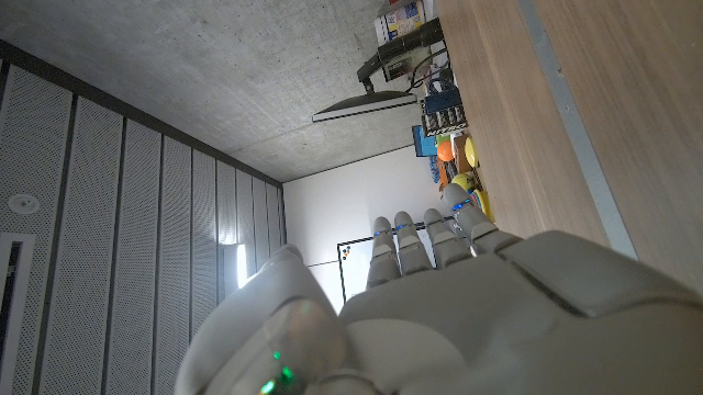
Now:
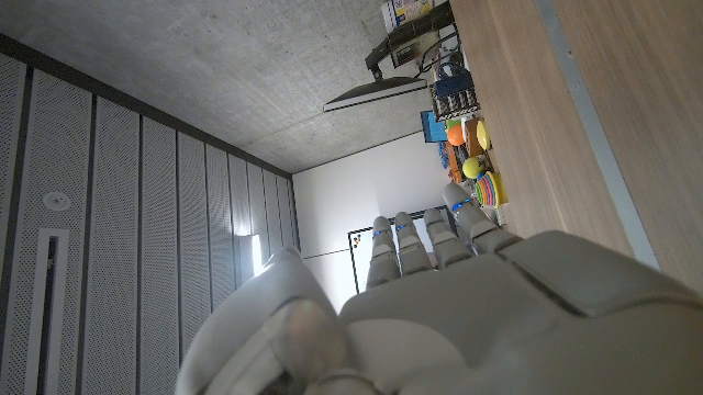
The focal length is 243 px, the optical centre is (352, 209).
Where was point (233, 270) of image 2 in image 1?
[216, 279]
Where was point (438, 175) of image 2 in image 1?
[429, 189]
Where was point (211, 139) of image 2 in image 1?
[199, 145]
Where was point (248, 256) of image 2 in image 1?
[233, 265]
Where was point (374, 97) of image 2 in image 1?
[365, 109]
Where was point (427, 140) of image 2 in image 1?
[418, 155]
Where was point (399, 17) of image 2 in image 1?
[391, 32]
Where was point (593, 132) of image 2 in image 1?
[585, 157]
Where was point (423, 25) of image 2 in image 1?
[413, 40]
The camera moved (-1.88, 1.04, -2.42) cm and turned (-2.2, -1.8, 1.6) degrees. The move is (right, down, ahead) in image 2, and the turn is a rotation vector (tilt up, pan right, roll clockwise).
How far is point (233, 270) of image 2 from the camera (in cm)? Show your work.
In image 1: (216, 279)
Lens distortion: small
With the camera's turn undone = (216, 279) rotated by (2.2, 1.8, -1.6) degrees = (229, 271)
Shift in x = 229 − 233 = -4 px, too small to triangulate
Depth by eye ≈ 174.4 cm
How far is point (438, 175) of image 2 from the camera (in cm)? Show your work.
In image 1: (429, 189)
Lens distortion: small
With the camera's turn undone = (429, 189) rotated by (2.2, 1.8, -1.6) degrees = (437, 177)
Shift in y = 177 − 175 = 2 px, too small to triangulate
Depth by eye ≈ 222.2 cm
